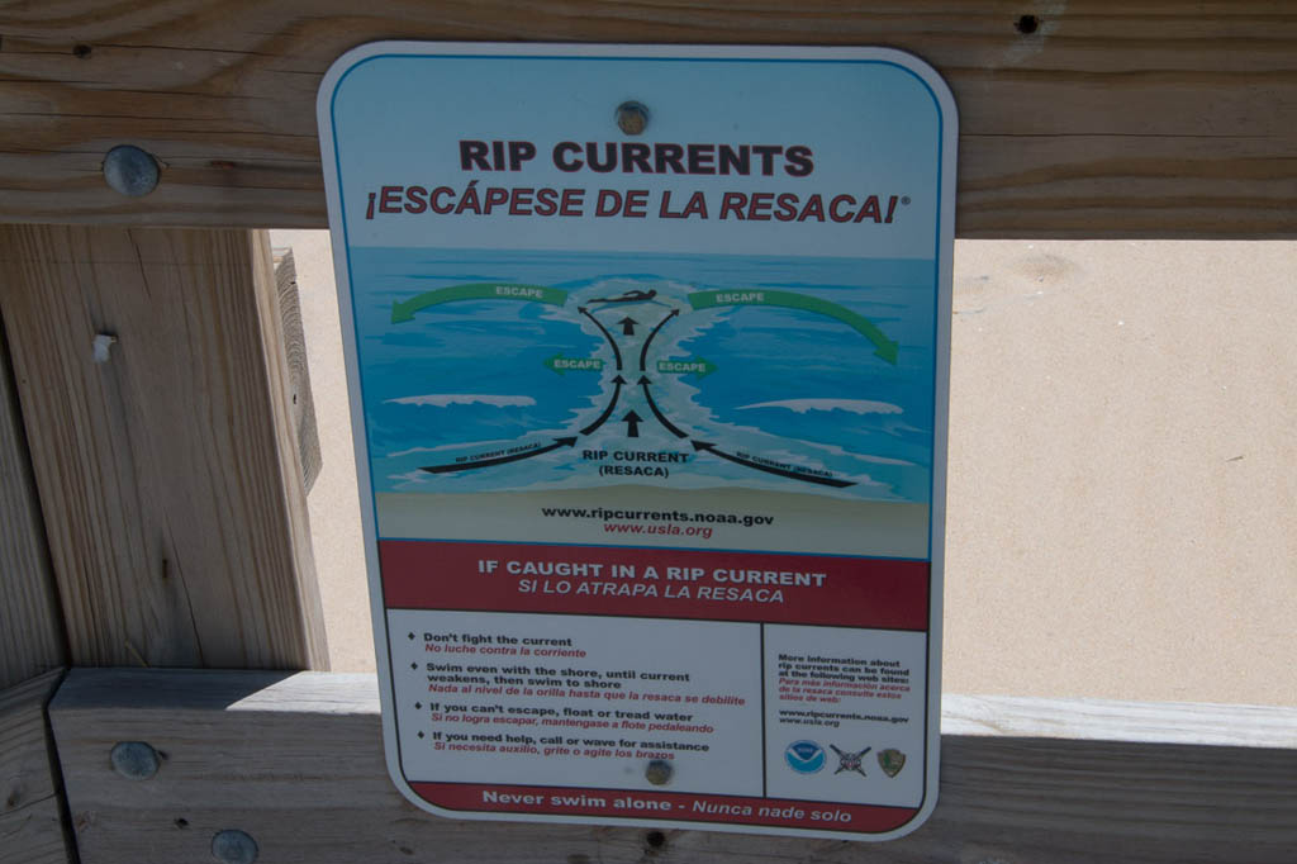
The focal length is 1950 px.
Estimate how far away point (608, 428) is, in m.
1.062
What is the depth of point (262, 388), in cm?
113.5
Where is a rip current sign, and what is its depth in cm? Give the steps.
Position in the image: (650, 426)
Opposite edges: (598, 50), (708, 827)
Size in the image = √((708 - 598)² + (827 - 50)²) = 785 px
True size ≈ 42.5 cm
Distance = focal length · true size / size in the image = 1950 · 42.5 / 785 = 105.6 cm
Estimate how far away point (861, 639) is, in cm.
108.8
